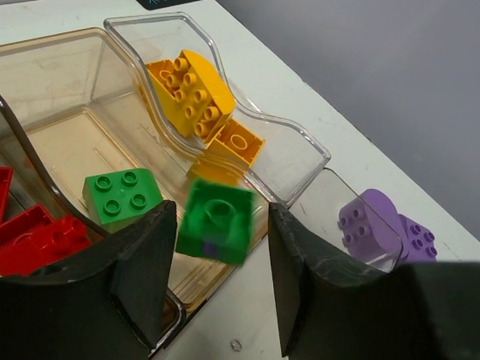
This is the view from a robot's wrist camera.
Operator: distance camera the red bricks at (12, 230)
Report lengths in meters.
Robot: Relative to the camera, the red bricks at (12, 230) sits at a depth of 0.165 m.
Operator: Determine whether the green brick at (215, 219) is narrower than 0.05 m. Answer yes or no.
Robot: Yes.
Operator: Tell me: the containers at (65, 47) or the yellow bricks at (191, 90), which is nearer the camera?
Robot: Of the containers at (65, 47) and the yellow bricks at (191, 90), nearest the camera position is the containers.
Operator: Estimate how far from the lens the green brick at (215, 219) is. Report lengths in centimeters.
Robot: Along the camera's viewing axis, the green brick at (215, 219) is 14.4 cm out.
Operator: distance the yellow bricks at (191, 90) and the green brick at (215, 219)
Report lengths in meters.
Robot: In the real scene, the yellow bricks at (191, 90) and the green brick at (215, 219) are separated by 0.130 m, point to point.
